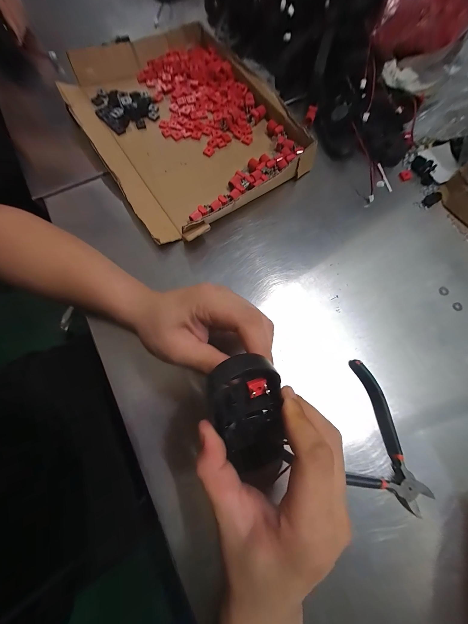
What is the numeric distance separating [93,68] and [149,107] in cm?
10.1

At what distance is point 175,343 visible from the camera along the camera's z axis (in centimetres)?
17.1

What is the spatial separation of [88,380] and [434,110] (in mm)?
812

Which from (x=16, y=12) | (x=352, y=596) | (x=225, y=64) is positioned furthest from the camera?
(x=16, y=12)

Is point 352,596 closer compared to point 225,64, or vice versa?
point 352,596

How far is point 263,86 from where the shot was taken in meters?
0.393

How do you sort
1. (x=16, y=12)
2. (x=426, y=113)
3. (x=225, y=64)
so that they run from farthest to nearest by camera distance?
(x=16, y=12) > (x=225, y=64) > (x=426, y=113)

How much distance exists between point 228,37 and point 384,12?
0.806ft

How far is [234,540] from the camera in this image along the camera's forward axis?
12.6 centimetres

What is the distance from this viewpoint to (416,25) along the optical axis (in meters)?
0.369

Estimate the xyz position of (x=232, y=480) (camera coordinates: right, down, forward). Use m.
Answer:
(-0.001, 0.105, 0.131)

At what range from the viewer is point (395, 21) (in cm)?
36.9

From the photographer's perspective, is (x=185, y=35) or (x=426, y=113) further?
(x=185, y=35)

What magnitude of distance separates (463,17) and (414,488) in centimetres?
65.1

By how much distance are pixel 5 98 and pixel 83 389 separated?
0.651 m

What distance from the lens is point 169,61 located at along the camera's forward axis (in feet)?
1.303

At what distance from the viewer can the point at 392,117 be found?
356 millimetres

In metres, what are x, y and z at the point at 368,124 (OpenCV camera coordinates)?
(0.194, -0.266, 0.344)

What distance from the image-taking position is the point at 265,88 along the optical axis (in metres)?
0.392

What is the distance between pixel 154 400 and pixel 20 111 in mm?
704

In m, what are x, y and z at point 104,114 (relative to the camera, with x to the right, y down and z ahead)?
(-0.193, -0.290, 0.361)

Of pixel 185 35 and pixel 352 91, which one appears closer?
pixel 352 91

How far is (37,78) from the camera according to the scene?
0.479 m
